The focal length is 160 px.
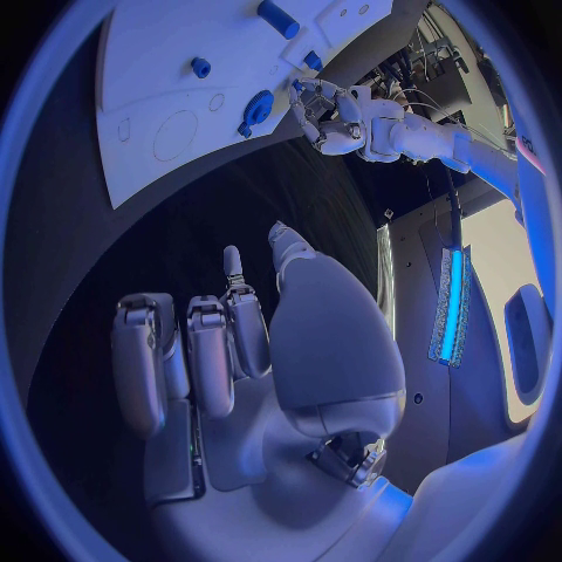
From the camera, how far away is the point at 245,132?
232 mm

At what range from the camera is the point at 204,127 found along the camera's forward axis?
163mm

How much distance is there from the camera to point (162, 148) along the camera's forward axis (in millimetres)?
132

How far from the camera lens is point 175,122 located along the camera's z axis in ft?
0.389

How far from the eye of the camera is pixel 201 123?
0.505ft

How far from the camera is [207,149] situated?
212 millimetres

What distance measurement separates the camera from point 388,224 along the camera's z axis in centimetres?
263.6

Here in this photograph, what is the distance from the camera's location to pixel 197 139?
0.569ft

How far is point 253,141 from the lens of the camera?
372mm
